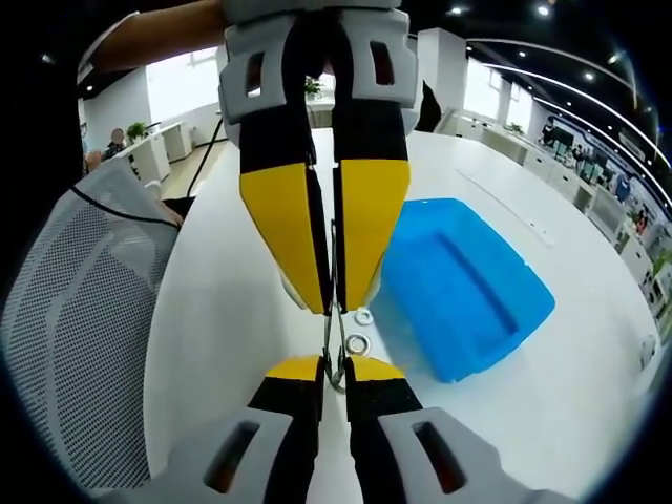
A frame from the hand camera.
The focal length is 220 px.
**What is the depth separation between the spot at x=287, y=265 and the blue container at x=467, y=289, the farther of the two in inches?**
5.1 in

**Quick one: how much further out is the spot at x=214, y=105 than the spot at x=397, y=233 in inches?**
108.3 in

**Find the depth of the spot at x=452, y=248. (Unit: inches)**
9.3 in

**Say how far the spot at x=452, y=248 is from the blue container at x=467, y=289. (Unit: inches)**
2.4 in

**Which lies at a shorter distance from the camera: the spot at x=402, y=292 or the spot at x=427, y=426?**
the spot at x=427, y=426

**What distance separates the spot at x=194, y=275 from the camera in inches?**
8.0 in

